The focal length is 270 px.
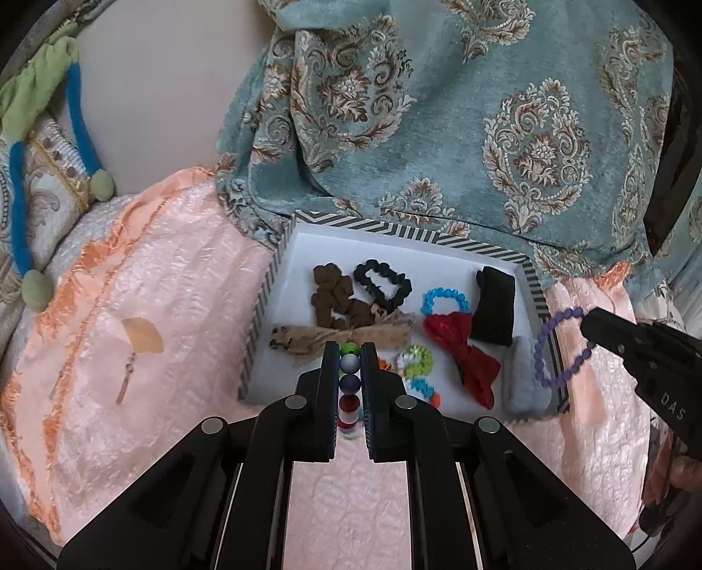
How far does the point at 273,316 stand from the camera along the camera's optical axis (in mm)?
263

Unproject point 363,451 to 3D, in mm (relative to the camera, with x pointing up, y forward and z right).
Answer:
(-139, 199, 14)

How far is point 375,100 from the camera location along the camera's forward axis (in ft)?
0.962

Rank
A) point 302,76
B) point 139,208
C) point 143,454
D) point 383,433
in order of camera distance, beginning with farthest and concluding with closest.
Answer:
point 139,208
point 302,76
point 143,454
point 383,433

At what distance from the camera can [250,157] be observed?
31.0cm

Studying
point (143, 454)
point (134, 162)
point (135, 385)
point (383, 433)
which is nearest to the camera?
point (383, 433)

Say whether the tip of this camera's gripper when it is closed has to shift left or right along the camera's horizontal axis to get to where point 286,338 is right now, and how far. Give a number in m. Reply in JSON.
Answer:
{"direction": "left", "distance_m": 0.053}

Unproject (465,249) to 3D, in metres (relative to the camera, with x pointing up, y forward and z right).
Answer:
(0.051, 0.337, 0.158)

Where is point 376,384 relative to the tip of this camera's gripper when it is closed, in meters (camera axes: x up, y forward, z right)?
(0.002, -0.044, 0.010)

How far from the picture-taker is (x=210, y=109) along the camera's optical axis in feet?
1.090

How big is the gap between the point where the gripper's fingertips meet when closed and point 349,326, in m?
0.120

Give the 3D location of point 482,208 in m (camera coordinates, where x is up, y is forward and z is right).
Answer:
(0.114, 0.345, 0.196)

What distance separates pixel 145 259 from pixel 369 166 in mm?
330

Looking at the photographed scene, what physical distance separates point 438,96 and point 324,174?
0.629 feet

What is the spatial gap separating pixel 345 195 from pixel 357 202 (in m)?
0.019

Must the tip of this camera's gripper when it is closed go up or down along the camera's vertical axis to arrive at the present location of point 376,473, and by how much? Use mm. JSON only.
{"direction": "down", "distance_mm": 121}

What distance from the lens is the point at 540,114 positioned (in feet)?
0.872

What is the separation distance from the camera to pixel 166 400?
20.0cm

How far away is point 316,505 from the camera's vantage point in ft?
0.538

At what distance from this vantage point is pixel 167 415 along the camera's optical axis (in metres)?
0.183

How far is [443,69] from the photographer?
9.45 inches

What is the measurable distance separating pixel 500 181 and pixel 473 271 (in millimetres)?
140

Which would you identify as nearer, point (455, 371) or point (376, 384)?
point (376, 384)

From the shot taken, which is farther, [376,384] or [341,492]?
[341,492]

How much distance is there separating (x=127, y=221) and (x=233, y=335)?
31.5 centimetres

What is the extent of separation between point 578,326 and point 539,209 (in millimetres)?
194

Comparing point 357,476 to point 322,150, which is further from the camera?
point 322,150
